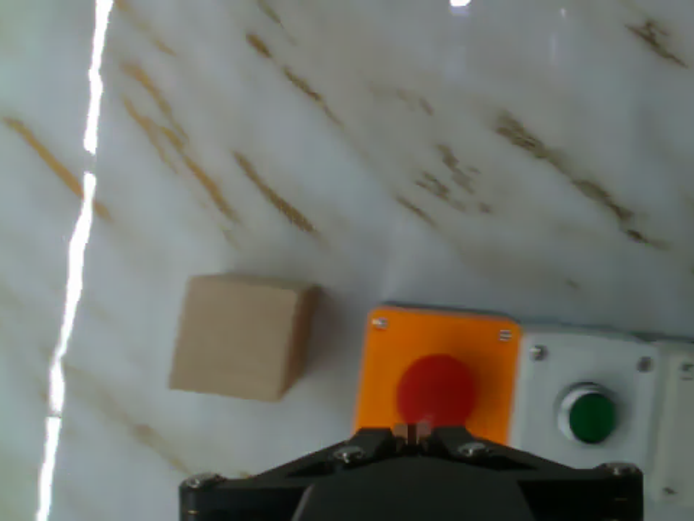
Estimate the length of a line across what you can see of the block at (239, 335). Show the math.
Actual size ~ 7.1 cm
Endpoints: (180, 326), (307, 346)
Apparent size = sqrt((307 - 180)**2 + (346 - 326)**2) = 129 px
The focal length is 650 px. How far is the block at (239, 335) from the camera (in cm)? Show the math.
Depth = focal length * actual size / apparent size = 650 * 7.1 / 129 = 35.8 cm
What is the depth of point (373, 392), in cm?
33.2
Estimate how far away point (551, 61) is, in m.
0.39
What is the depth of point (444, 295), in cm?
39.6
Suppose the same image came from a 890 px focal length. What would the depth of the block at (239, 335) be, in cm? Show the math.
Depth = focal length * actual size / apparent size = 890 * 7.1 / 129 = 49.0 cm
